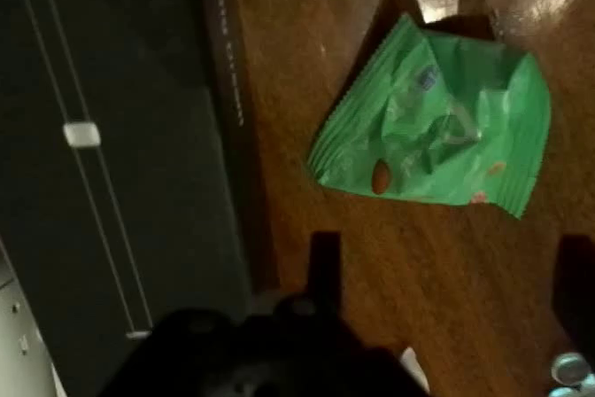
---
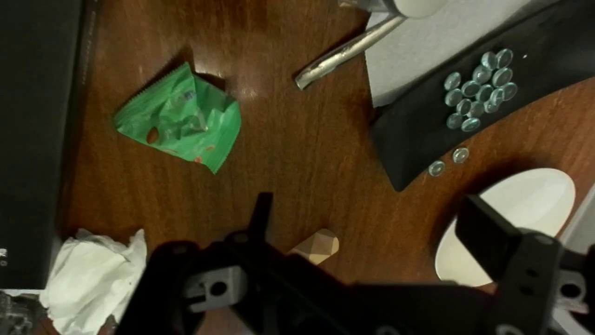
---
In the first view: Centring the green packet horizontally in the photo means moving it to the left.
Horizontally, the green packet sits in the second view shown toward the left.
